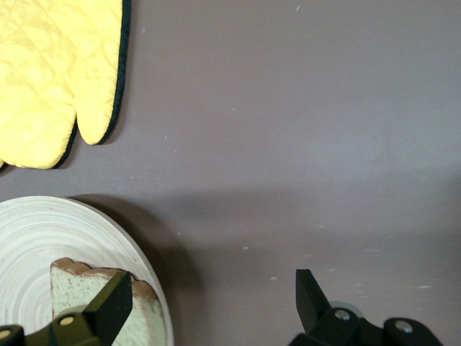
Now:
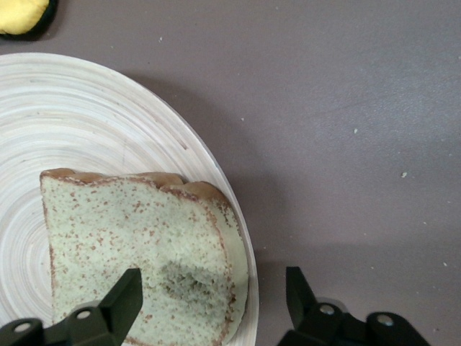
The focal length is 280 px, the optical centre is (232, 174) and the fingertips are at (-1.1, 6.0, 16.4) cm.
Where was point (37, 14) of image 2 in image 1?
[58, 158]
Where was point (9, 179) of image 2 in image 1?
[30, 261]
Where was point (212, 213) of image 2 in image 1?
[144, 305]
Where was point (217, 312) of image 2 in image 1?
out of view
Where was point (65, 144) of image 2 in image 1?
[67, 243]
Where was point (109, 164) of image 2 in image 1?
[94, 258]
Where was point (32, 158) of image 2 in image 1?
[46, 249]
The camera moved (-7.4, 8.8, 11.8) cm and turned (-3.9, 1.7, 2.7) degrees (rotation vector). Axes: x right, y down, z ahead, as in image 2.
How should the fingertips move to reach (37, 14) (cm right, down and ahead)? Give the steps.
Match in image 1: (58, 158)
Lens distortion: small
With the camera's turn undone = (58, 158) rotated by (3.9, -1.7, -2.7) degrees = (44, 147)
Shift in y = 147 - 14 = 133 px
Pixels from centre = 147 - 174 = -27 px
Depth = (focal length * move down - pixels from centre * move ahead) / shift = (280 * 8.8 - (-27) * 11.8) / 133 = (2464 - (-318.6)) / 133 = 2782.6 / 133 = 20.9 cm
Right of the camera ≈ -14.7 cm
Down from the camera ≈ -12.1 cm
Offset = (right, down, depth) - fingertips = (-14.7, -12.1, 20.9) - (-1.1, 6.0, 16.4) = (-13.6, -18.1, 4.5) cm
Between the fingers? no
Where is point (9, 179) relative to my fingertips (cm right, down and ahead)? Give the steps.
Match in image 1: (30, 261)
Lens distortion: small
With the camera's turn undone = (30, 261) rotated by (3.9, -1.7, -2.7) degrees = (25, 252)
Shift in y = 252 - 179 = 73 px
Pixels from centre = 252 - 174 = 78 px
Depth = (focal length * move down - pixels from centre * move ahead) / shift = (280 * 8.8 - 78 * 11.8) / 73 = (2464 - 920.4) / 73 = 1543.6 / 73 = 21.1 cm
Right of the camera ≈ -17.0 cm
Down from the camera ≈ 0.4 cm
Offset = (right, down, depth) - fingertips = (-17.0, 0.4, 21.1) - (-1.1, 6.0, 16.4) = (-15.9, -5.6, 4.7) cm
Between the fingers? no
